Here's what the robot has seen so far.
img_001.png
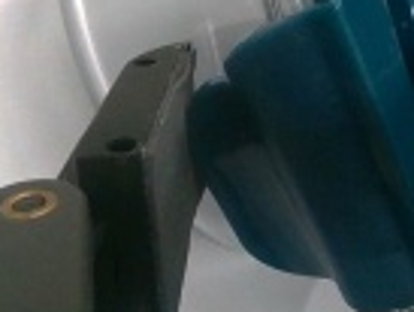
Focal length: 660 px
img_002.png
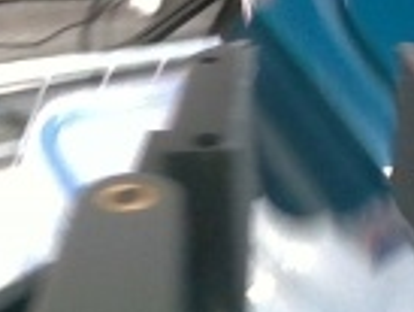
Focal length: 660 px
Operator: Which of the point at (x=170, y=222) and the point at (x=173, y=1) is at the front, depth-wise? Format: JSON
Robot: {"result": "point at (x=170, y=222)"}
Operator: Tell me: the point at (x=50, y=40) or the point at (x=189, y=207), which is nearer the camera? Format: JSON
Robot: {"result": "point at (x=189, y=207)"}
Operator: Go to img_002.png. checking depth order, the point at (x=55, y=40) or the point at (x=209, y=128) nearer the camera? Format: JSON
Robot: {"result": "point at (x=209, y=128)"}
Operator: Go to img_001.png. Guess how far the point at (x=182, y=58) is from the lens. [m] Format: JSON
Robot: {"result_m": 0.110}
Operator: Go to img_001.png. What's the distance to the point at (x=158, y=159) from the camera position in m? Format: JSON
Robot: {"result_m": 0.085}
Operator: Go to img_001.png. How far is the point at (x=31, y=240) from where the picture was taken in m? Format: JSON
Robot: {"result_m": 0.072}
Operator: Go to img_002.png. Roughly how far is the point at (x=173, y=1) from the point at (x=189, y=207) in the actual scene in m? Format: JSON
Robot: {"result_m": 1.908}
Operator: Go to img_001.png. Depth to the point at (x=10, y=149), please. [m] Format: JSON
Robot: {"result_m": 0.147}
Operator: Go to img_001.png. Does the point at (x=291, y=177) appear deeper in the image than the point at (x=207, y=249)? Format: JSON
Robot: {"result": false}
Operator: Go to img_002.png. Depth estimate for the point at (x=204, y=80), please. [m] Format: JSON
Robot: {"result_m": 0.104}
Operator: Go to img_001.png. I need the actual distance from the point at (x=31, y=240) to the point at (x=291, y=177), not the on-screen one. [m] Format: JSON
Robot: {"result_m": 0.043}
